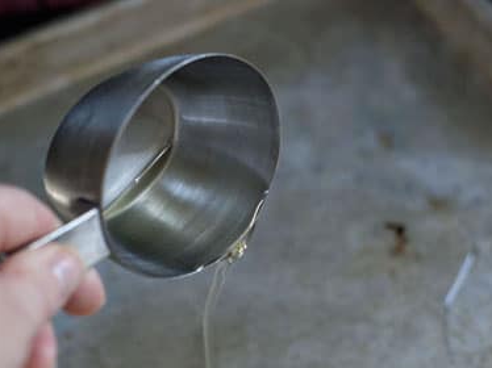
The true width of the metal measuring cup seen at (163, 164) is 0.069m.
